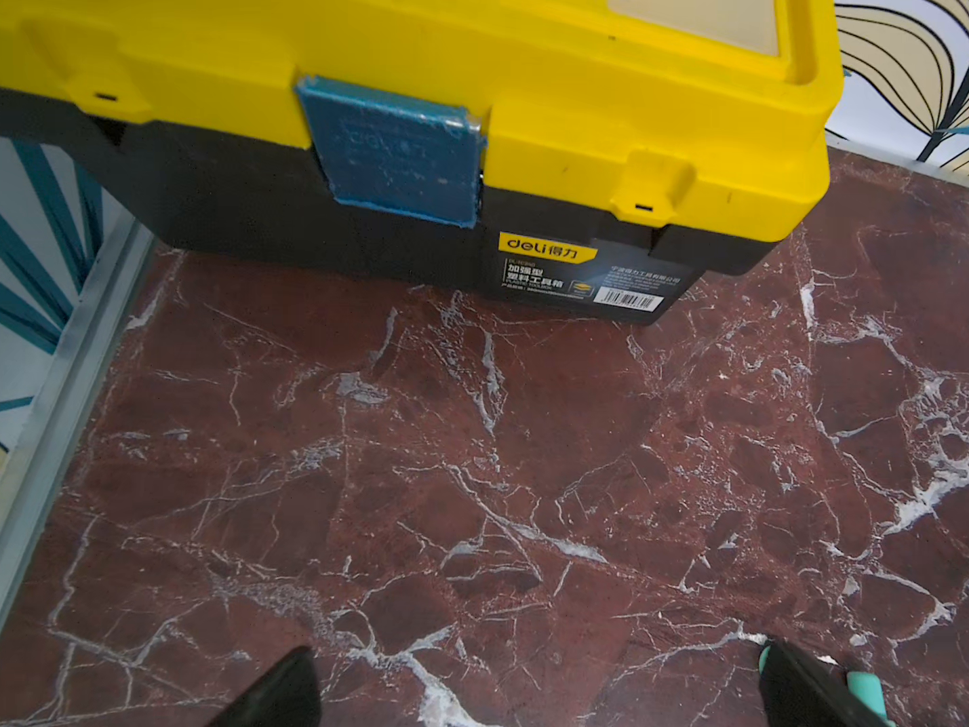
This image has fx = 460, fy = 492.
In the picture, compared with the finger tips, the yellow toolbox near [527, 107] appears higher.
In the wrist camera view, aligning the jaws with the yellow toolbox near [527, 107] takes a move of 0.6 cm to the left and 10.4 cm up.
